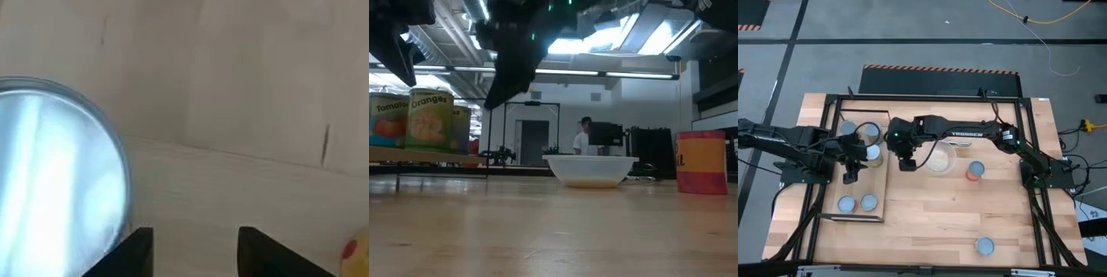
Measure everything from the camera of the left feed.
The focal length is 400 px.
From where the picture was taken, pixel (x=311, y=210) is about 8.8 in away.
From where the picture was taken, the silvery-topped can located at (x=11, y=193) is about 4.4 in away.
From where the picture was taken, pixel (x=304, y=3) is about 12.4 in away.
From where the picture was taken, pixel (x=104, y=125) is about 4.8 in away.
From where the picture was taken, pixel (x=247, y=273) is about 3.7 in away.
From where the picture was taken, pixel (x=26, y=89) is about 4.8 in away.
